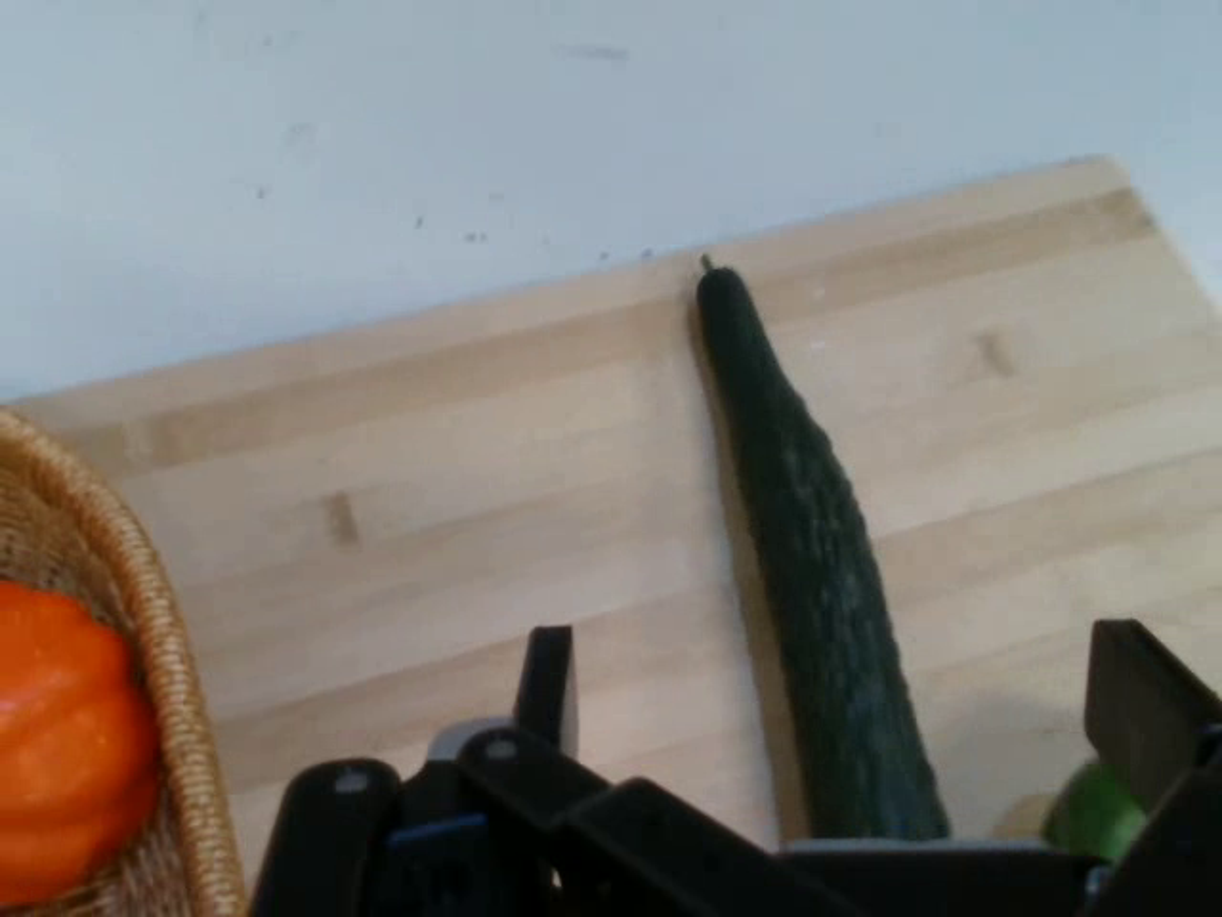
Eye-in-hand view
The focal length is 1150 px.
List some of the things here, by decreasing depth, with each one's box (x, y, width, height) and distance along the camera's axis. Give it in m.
- wooden cutting board: [21, 160, 1201, 711]; 0.396 m
- wicker basket: [0, 409, 246, 506]; 0.339 m
- dark green cucumber: [697, 262, 252, 577]; 0.320 m
- green vegetable: [1043, 762, 105, 98]; 0.303 m
- orange pumpkin: [0, 583, 158, 323]; 0.287 m

